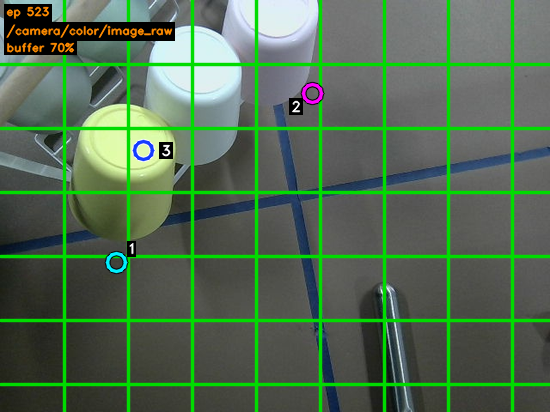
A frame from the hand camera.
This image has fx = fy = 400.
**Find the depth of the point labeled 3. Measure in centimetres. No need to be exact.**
25 cm.

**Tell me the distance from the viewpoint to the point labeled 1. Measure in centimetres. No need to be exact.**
39 cm.

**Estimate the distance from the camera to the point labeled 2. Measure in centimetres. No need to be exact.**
40 cm.

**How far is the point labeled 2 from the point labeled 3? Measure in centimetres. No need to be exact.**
21 cm.

